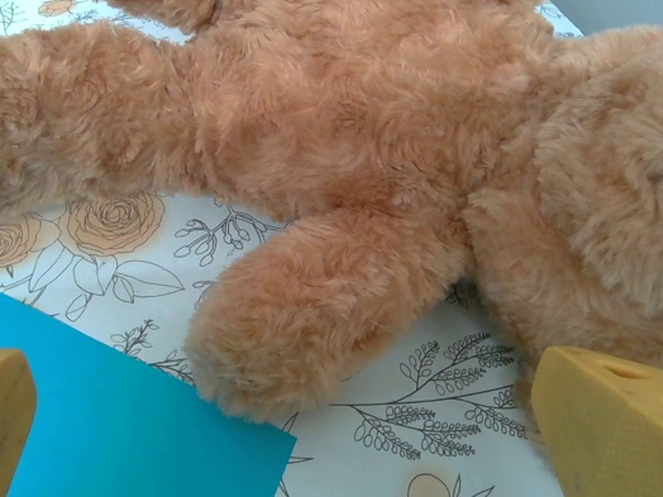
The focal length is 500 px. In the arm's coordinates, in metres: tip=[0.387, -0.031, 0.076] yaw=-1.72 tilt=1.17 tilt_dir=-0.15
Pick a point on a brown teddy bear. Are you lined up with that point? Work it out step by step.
Brown teddy bear: at (357, 106)
Where the gripper would land if lowered vertically: (281, 457)
Gap right in the image ≈ 0.021 m
Gap up in the image ≈ 0.075 m
Image right, in the arm's axes = (cos(yaw), sin(yaw)) = (cos(-1.72), sin(-1.72)) = (-0.149, -0.989)
Image up, in the arm's axes = (-sin(yaw), cos(yaw)) = (0.989, -0.149)
Move = gap right × image right + gap up × image up = 0.021 × (-0.149, -0.989) + 0.075 × (0.989, -0.149) = (0.071, -0.032) m
Target = tip + move = (0.387, -0.031) + (0.071, -0.032) = (0.458, -0.063) m
Length of the move = √(0.071² + (-0.032)²) = 0.078 m
Lined up (within 0.02 m)? 0.078 ≥ 0.02, so no
